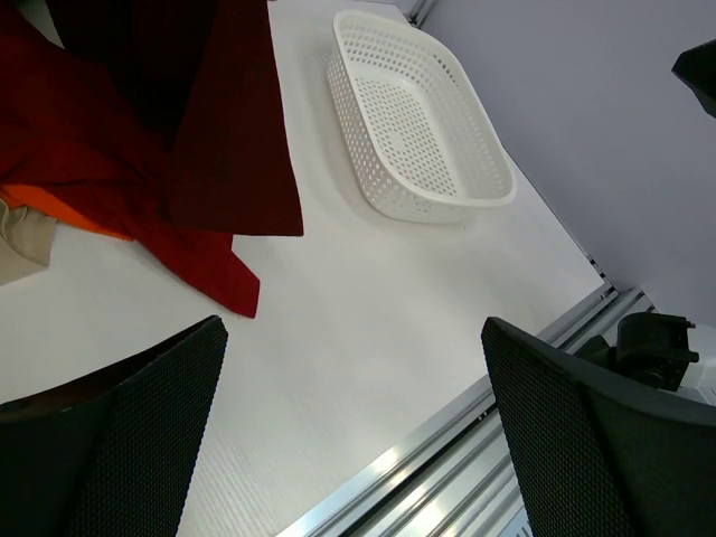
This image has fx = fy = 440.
<question>How far does the camera sit from the spot at pixel column 270, row 433?</question>
<answer>0.393 metres</answer>
<question>Judging from the image, how far is the spot at pixel column 30, row 357 from the spot at pixel column 478, row 125?</question>
<answer>0.644 metres</answer>
<question>What is the depth value of the spot at pixel column 568, row 358?</question>
<answer>0.104 metres</answer>
<question>Find the distance between the spot at pixel column 30, row 357 and the camera.</question>
<answer>0.338 metres</answer>
